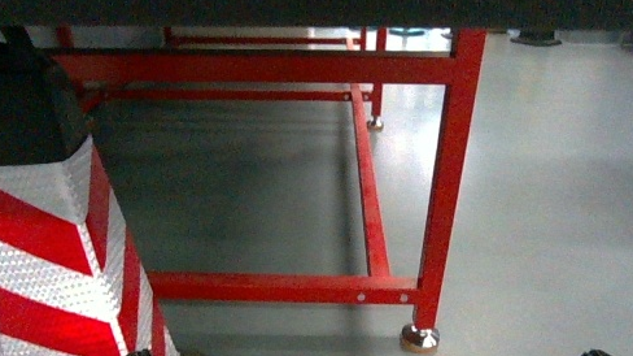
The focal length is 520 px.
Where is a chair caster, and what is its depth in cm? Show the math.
Location: (417, 341)
Endpoints: (401, 337), (437, 343)
Size in the image = √((437 - 401)² + (343 - 337)²) = 36 px
True size ≈ 7.1 cm
Distance = focal length · true size / size in the image = 520 · 7.1 / 36 = 102.6 cm
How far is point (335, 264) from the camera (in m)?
1.31
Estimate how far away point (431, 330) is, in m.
1.04
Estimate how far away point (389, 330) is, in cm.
109.3
